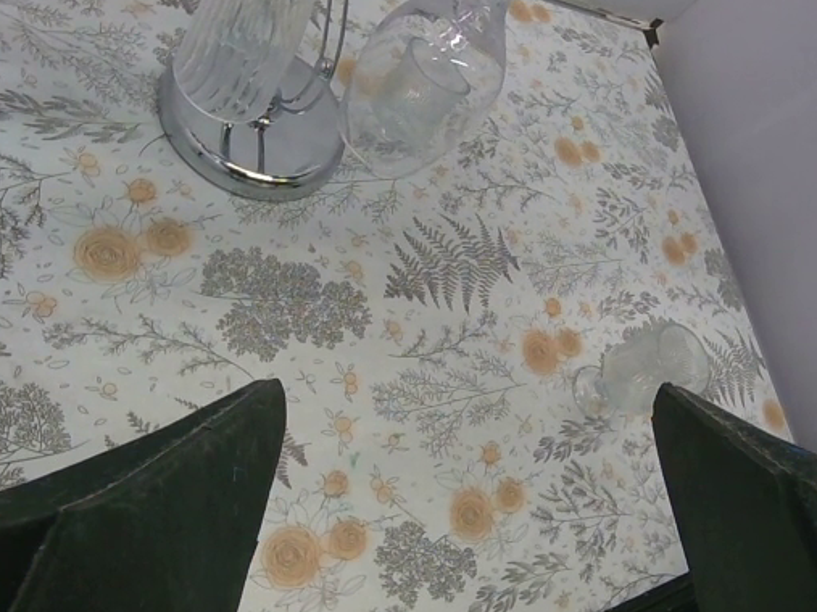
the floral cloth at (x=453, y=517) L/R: left
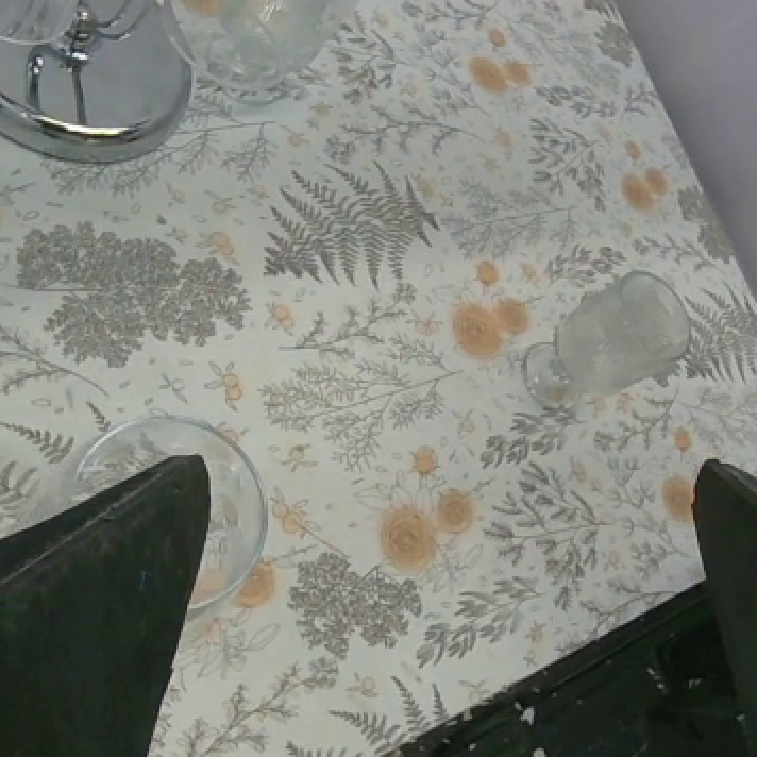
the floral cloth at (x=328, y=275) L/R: left
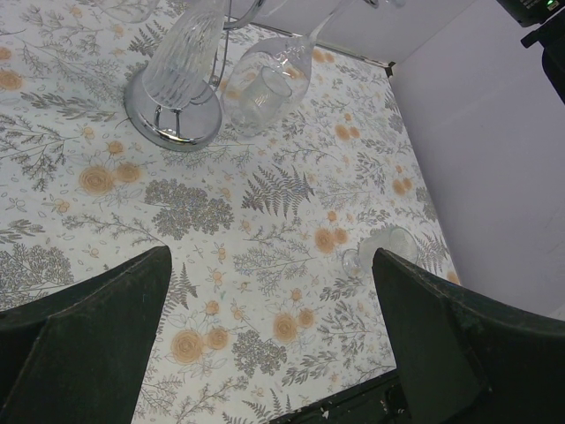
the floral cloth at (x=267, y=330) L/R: left
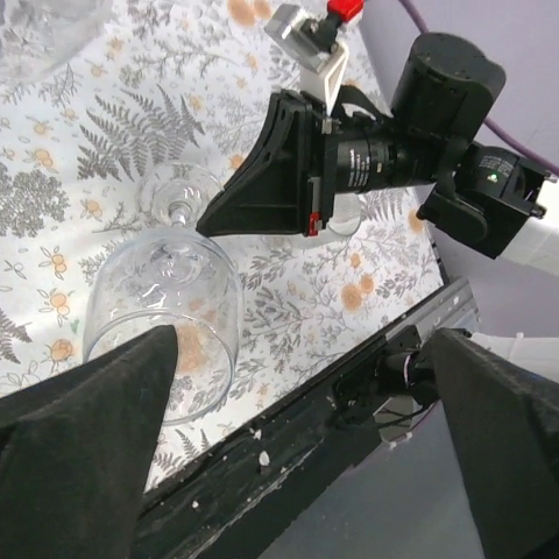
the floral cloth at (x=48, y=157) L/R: left
